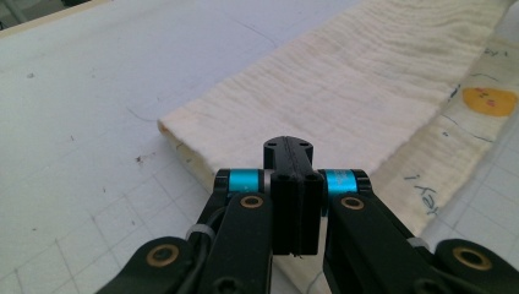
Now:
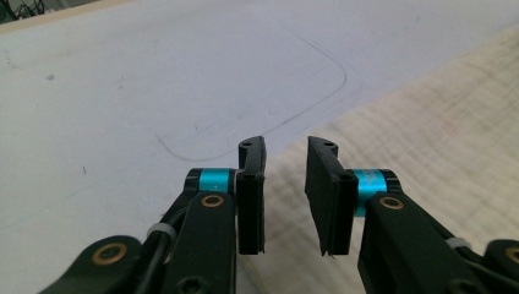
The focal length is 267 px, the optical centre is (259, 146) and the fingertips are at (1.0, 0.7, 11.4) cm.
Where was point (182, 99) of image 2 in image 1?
[145, 80]
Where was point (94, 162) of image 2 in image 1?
[79, 131]
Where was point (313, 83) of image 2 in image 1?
[250, 56]
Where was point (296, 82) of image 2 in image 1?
[236, 57]
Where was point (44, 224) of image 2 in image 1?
[47, 176]
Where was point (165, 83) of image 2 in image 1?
[130, 70]
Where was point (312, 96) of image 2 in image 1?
[249, 65]
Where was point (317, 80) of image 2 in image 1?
[253, 53]
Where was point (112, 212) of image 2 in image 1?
[98, 162]
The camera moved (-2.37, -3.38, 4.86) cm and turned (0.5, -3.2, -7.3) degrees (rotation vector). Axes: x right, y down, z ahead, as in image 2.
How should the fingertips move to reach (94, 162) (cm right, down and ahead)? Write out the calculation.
Same point in image 1: (79, 131)
Lens distortion: small
Without the rotation = (79, 131) rotated by (-0.5, 3.2, 7.3) degrees = (103, 113)
Disparity in y = 113 − 162 = -49 px
Pixels from centre = 113 − 146 = -33 px
Depth = (focal length × move down − pixels from centre × move ahead) / disparity = (267 × (-3.38) − (-33) × 4.86) / (-49) = (-902.46 − (-160.38)) / (-49) = -742.08 / (-49) = 15.1 cm
Right of the camera = (x − centre x) × depth / focal length = (94 − 259) × 15.1 / 267 = -9.3 cm
Down from the camera = (y − centre y) × depth / focal length = (162 − 146) × 15.1 / 267 = 0.9 cm
Offset = (right, down, depth) − fingertips = (-9.3, 0.9, 15.1) − (1.0, 0.7, 11.4) = (-10.3, 0.2, 3.7) cm
Between the fingers? no
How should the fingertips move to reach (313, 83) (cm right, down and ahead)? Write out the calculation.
Same point in image 1: (250, 56)
Lens distortion: small
Without the rotation = (250, 56) rotated by (-0.5, 3.2, 7.3) degrees = (276, 59)
Disparity in x = 276 − 313 = -37 px
Pixels from centre = 276 − 259 = 17 px
Depth = (focal length × move right − pixels from centre × move ahead) / disparity = (267 × (-2.37) − 17 × 4.86) / (-37) = (-632.79 − 82.62) / (-37) = -715.41 / (-37) = 19.3 cm
Right of the camera = (x − centre x) × depth / focal length = (313 − 259) × 19.3 / 267 = 3.9 cm
Down from the camera = (y − centre y) × depth / focal length = (83 − 146) × 19.3 / 267 = -4.6 cm
Offset = (right, down, depth) − fingertips = (3.9, -4.6, 19.3) − (1.0, 0.7, 11.4) = (2.9, -5.3, 7.9) cm
Between the fingers? no
